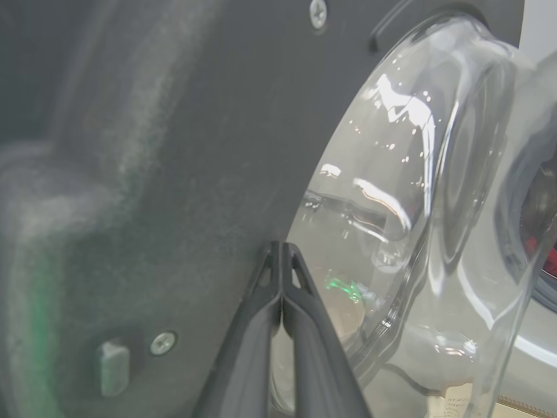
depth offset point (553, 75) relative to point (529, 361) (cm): -11.0
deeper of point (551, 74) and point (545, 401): point (545, 401)
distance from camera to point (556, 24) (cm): 26.0
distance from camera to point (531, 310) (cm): 38.5
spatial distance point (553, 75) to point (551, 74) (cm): 0.2
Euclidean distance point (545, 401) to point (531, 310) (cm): 14.7
